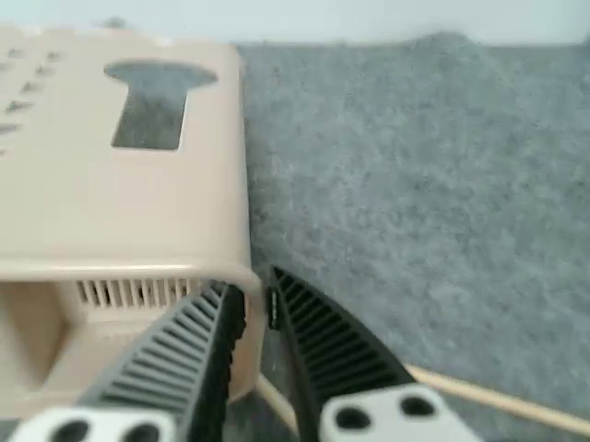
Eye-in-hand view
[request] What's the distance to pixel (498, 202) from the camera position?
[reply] 0.283 metres.
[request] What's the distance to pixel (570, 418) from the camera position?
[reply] 0.189 metres.
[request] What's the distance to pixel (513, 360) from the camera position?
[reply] 0.206 metres.
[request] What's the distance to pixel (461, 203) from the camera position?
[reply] 0.278 metres.
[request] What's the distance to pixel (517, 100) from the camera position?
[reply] 0.381 metres.
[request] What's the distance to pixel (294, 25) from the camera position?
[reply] 0.377 metres.
